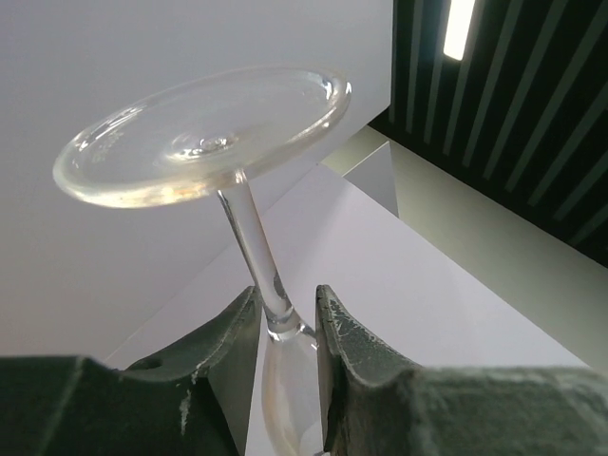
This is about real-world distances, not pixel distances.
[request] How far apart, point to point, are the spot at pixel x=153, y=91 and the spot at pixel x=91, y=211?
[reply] 0.227m.
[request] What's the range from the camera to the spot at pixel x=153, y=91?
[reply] 0.574m.
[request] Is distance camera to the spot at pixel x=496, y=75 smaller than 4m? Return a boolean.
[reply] True
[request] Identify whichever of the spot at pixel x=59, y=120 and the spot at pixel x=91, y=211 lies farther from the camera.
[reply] The spot at pixel x=91, y=211.
